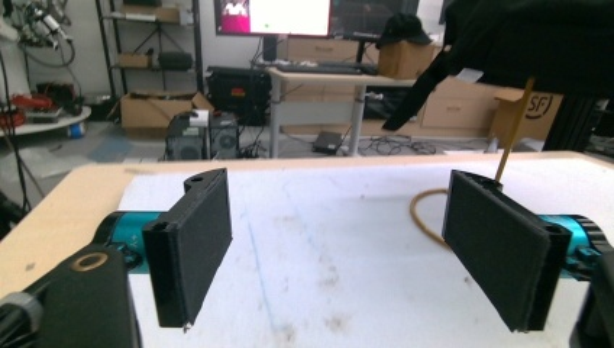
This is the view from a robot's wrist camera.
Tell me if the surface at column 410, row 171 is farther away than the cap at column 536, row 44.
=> Yes
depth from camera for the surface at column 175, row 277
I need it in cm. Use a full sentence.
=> Measured from the camera, the surface at column 175, row 277 is 6.9 centimetres away.
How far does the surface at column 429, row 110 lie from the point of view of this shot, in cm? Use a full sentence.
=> The camera sees the surface at column 429, row 110 at a depth of 294.5 centimetres.
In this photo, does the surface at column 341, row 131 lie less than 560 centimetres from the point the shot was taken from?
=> Yes
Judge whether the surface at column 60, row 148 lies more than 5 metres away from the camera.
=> No
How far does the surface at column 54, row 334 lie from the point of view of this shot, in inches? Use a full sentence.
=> The surface at column 54, row 334 appears at a camera distance of 1.8 inches.
